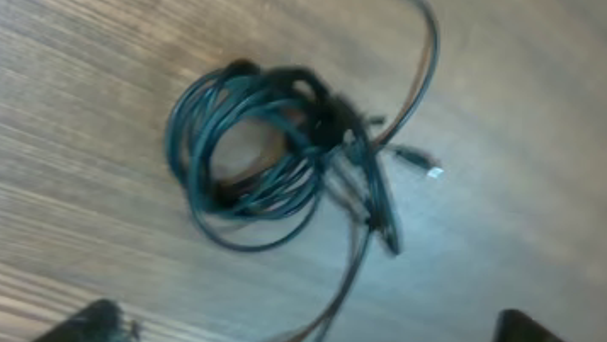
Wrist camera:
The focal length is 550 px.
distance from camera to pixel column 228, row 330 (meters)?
Roughly 0.327 m from the viewpoint.
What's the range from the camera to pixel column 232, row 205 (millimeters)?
It's roughly 293 mm from the lens.
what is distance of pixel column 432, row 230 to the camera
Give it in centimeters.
36.5 cm or so.
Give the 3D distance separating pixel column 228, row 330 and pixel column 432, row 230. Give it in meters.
About 0.144 m.
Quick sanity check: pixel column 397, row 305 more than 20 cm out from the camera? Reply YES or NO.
YES
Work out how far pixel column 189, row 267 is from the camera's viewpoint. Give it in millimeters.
Roughly 305 mm.
